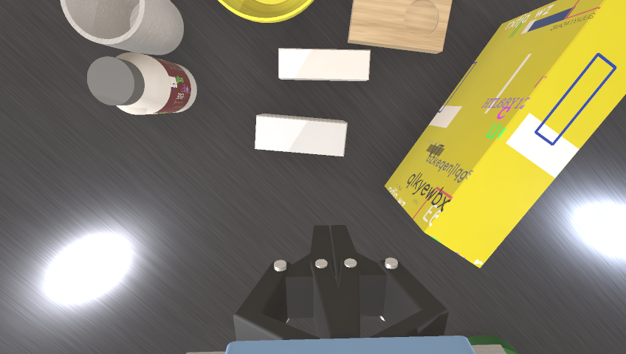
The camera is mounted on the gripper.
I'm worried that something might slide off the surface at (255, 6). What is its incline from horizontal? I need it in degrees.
44 deg

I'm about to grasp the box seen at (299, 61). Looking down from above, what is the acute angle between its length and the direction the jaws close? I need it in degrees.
2 deg

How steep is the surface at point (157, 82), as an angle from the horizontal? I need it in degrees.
65 deg

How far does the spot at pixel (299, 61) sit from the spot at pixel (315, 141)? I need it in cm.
6.9 centimetres

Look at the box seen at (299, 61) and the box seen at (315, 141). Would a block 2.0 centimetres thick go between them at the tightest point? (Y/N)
Y

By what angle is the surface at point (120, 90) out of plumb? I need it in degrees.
90 deg

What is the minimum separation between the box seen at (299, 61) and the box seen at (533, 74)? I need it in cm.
7.2 centimetres

